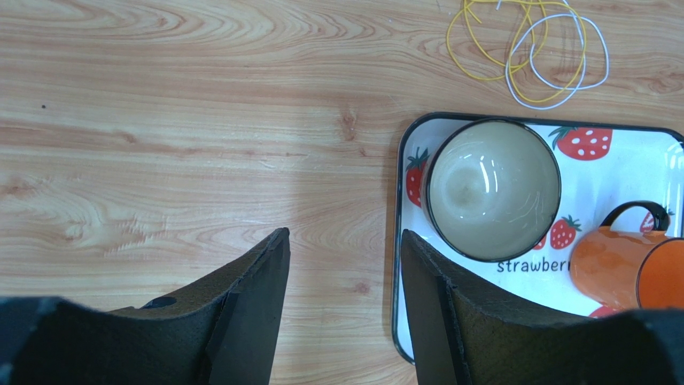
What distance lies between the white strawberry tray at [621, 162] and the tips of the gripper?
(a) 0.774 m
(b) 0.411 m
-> b
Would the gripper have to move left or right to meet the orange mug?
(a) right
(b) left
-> a
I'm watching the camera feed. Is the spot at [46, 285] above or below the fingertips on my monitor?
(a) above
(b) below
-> b
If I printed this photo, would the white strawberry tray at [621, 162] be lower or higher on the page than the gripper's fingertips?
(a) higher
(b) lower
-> a
